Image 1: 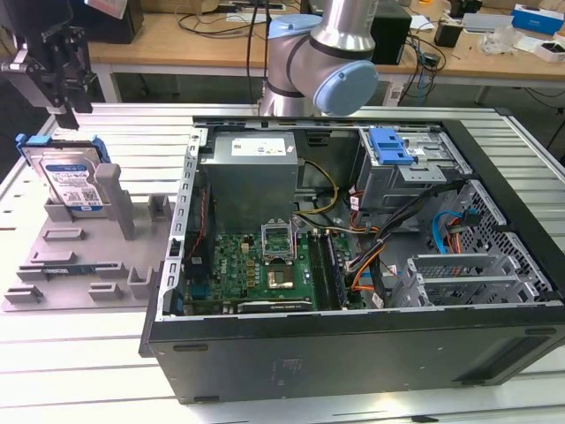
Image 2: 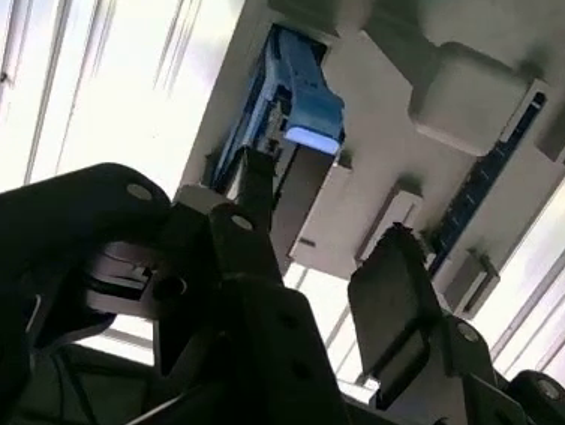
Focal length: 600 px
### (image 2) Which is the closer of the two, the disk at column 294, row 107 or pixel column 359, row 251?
the disk at column 294, row 107

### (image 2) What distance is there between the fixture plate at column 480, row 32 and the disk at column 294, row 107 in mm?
approx. 184 millimetres

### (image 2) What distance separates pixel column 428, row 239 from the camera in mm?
approx. 368 millimetres

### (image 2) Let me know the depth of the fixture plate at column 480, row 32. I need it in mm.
approx. 319 millimetres

